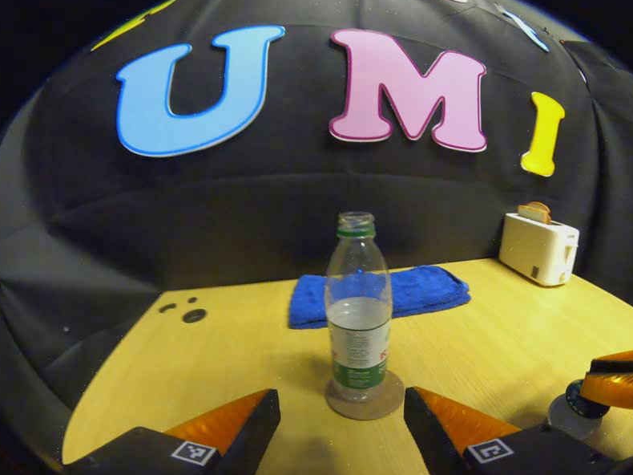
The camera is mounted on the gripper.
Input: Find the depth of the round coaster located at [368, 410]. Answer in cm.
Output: 25.8 centimeters, roughly.
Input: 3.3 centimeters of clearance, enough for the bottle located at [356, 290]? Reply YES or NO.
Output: NO
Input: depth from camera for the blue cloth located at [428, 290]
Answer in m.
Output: Close to 0.471 meters.
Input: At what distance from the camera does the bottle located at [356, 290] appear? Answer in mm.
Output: Depth: 208 millimeters.
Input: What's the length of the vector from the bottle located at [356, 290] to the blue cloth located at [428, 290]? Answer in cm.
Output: Around 30.9 centimeters.
